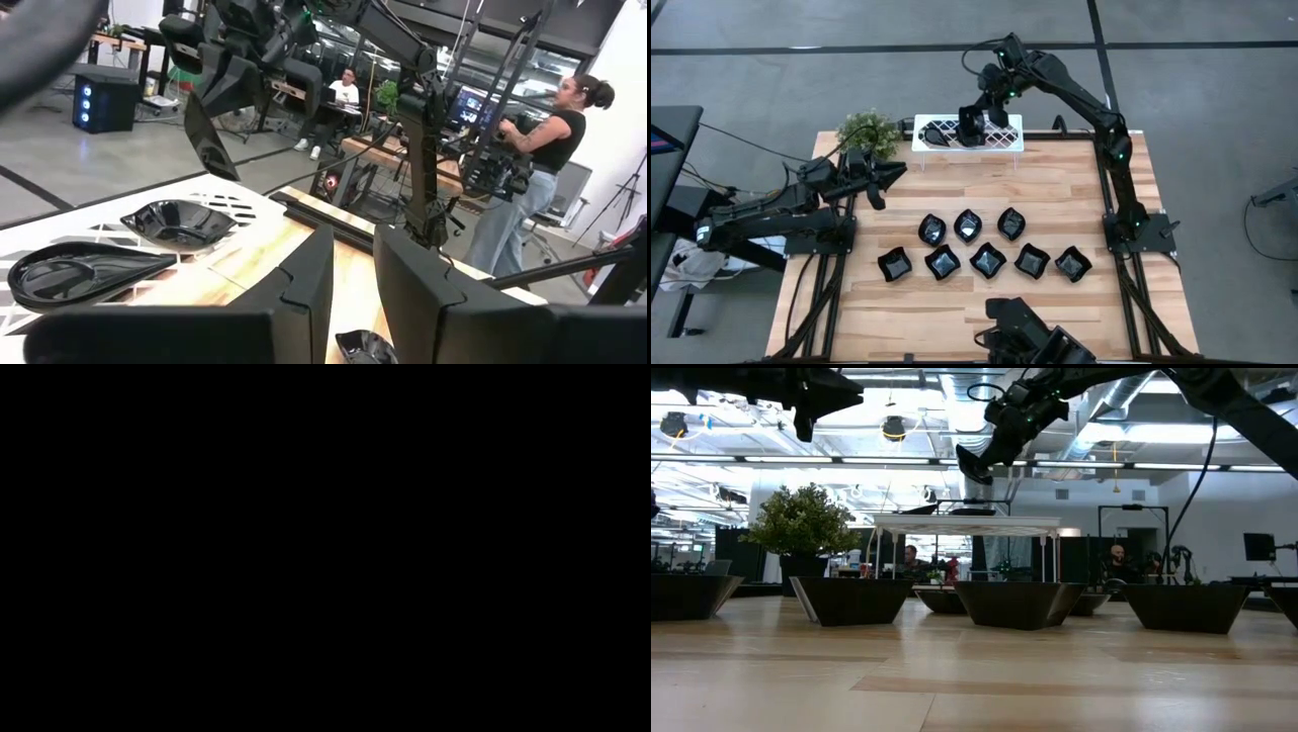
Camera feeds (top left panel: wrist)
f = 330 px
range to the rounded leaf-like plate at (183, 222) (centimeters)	34
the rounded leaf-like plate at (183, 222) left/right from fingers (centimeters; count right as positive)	-16
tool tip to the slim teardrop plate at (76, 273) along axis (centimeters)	11
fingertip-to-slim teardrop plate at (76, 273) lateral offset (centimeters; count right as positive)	-20
